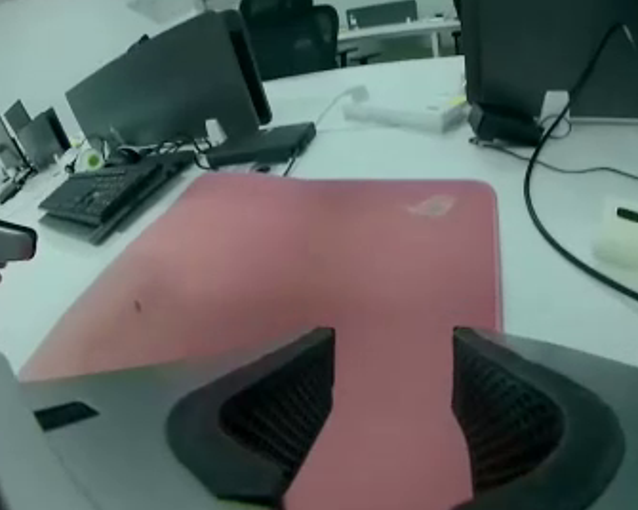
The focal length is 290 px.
How far back is the spot at pixel <515, 118> relative to the small white adapter at <627, 235>, as seen by the camera in centimeters? Just the number.

12.8

How far apart, point to point, are the small white adapter at <627, 235> and the spot at pixel <503, 35> in centimeters? Just the number.

28.2

Depth to the spot at pixel <239, 318>, please. Give it in centimeters. Just the number.

24.8

